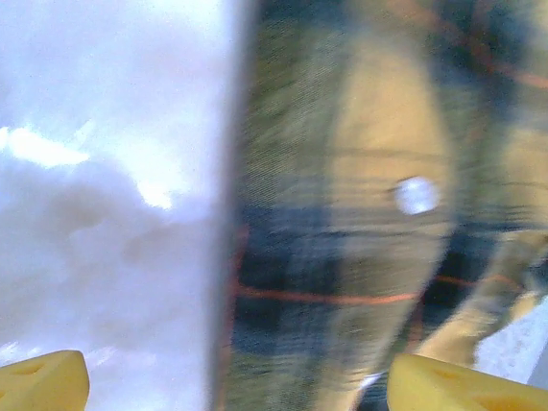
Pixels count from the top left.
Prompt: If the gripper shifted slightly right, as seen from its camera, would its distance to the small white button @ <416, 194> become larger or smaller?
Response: smaller

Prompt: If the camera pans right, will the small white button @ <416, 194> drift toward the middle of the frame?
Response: yes

